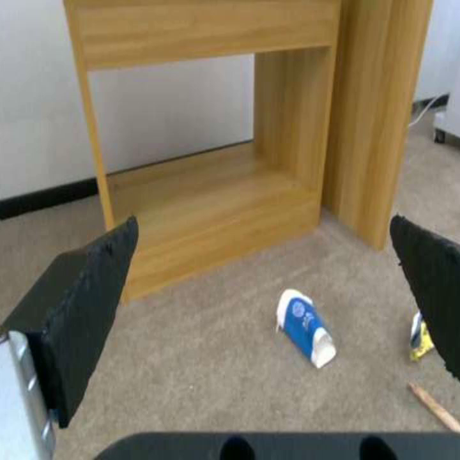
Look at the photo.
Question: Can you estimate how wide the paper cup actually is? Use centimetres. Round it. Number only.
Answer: 7

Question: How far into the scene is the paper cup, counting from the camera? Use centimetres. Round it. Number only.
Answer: 58

